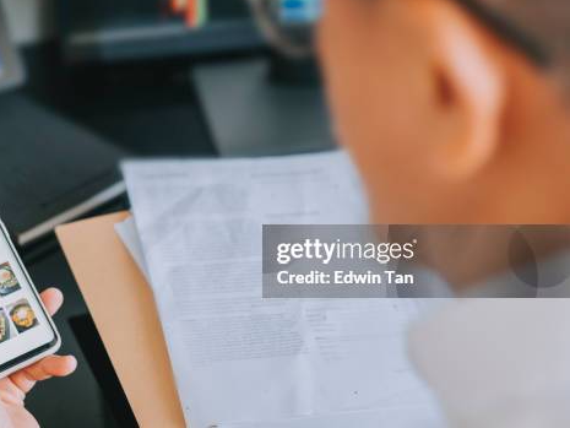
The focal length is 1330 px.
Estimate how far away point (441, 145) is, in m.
0.659
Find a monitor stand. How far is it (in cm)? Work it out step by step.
Position in the image: (261, 109)
Edge pixels: (194, 82), (332, 135)
Size in pixels = √((332 - 194)² + (135 - 82)²) = 148 px
Physical size ≈ 13.5 cm
Depth = focal length · physical size / size in pixels = 1330 · 13.5 / 148 = 121.3 cm
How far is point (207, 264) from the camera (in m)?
0.970
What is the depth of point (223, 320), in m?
0.929
